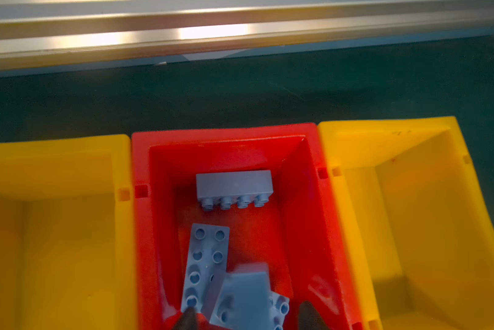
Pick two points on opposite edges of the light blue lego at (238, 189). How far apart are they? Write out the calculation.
Real size ≈ 6.3 cm
Edges: (196, 192), (272, 188)
Apparent size = sqrt((272 - 196)^2 + (192 - 188)^2) = 76 px
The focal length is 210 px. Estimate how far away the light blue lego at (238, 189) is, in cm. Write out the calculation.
Distance from the camera = focal length * real size / apparent size = 210 * 6.3 / 76 = 17.4 cm
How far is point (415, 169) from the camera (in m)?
0.186
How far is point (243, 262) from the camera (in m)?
0.188
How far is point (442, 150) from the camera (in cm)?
16.7
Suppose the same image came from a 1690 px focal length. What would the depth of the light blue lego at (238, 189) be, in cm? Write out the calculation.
Distance from the camera = focal length * real size / apparent size = 1690 * 6.3 / 76 = 140.1 cm
